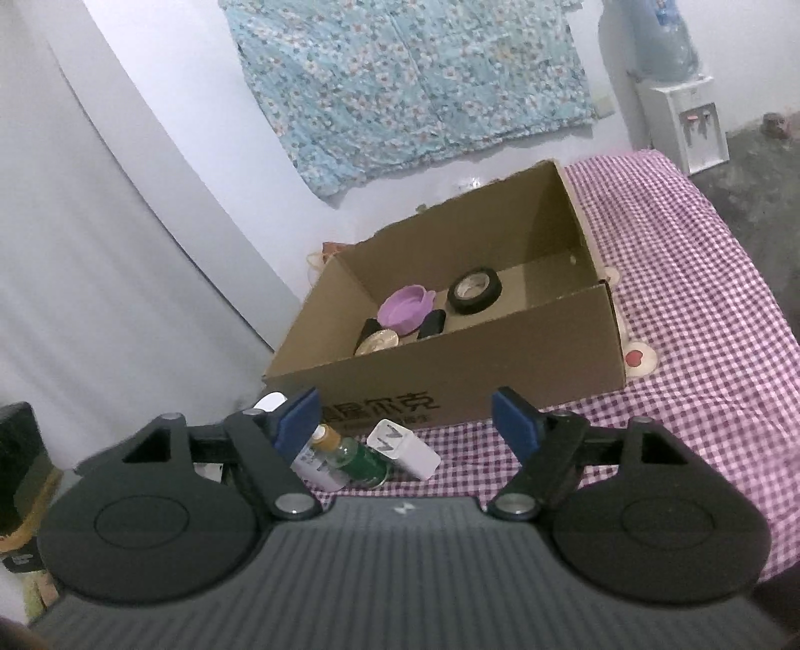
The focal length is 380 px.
(1) Which side edge of the frame is the box seen at <548, 339> farthest from: left or right?
(1) right (2) left
Solution: (2) left
(2) Does the pink checked cloth seen at <693, 296> appear somewhere other than right of the photo's centre?
(1) yes (2) no
Solution: (2) no
